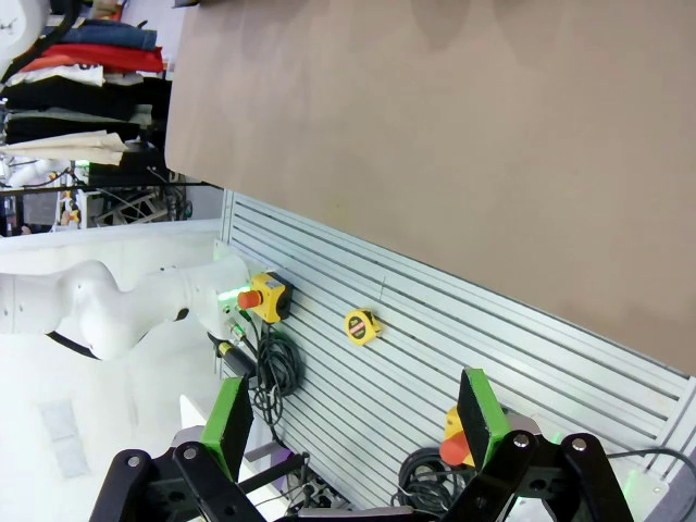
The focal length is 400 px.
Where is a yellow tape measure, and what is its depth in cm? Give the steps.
Location: (359, 324)
Edge pixels: (351, 311), (371, 341)
Size in the image = √((371 − 351)² + (341 − 311)²) = 36 px
Physical size ≈ 6.0 cm
Depth = focal length × physical size ÷ size in the image = 400 × 6.0 ÷ 36 = 66.7 cm
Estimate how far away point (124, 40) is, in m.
1.301
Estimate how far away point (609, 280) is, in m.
0.286
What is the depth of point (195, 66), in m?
0.720
